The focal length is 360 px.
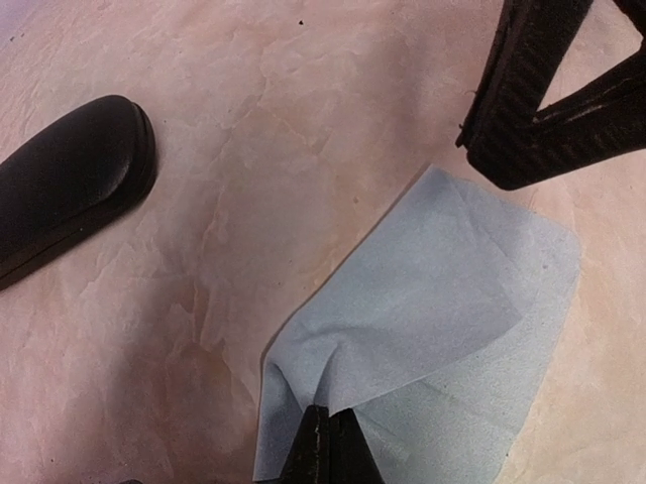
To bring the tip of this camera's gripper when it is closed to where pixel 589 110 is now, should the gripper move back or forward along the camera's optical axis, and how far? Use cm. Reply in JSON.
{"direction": "back", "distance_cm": 3.4}

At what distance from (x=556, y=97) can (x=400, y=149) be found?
8.8 cm

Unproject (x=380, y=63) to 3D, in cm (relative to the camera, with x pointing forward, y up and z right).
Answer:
(15.6, 8.7, 2.7)

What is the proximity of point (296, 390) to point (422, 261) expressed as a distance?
6.3 centimetres

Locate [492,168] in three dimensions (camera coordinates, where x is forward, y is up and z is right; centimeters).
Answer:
(7.5, 1.7, 3.9)

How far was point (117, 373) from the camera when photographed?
12.6 cm

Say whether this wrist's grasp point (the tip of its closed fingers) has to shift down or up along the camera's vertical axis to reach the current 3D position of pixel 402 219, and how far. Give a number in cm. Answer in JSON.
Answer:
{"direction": "up", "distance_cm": 5.9}

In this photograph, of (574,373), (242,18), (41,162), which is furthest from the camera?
(242,18)

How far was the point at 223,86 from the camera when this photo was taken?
0.167 metres

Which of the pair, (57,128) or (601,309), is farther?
(57,128)

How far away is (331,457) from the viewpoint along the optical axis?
0.234 feet

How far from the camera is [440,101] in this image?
5.68 inches

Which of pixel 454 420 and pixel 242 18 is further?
pixel 242 18

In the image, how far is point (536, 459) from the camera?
9.4 centimetres

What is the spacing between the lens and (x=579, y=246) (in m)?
0.115

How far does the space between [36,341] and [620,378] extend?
10.42 inches

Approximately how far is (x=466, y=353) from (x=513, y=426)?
32mm

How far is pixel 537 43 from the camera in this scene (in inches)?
1.96

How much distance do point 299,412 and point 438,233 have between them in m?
0.081

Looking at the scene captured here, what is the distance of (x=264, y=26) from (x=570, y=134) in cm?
17.8

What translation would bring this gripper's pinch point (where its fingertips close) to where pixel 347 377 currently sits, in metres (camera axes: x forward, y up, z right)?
(0.020, 0.005, 0.007)

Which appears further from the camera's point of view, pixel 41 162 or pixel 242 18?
pixel 242 18

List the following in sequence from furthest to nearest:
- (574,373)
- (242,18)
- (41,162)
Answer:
(242,18)
(41,162)
(574,373)

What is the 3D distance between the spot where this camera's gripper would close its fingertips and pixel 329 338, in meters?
0.031

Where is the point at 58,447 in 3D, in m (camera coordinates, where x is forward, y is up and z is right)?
(0.118, -0.099, -0.129)

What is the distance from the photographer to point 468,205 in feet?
0.418

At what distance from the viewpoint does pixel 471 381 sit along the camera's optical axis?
107mm
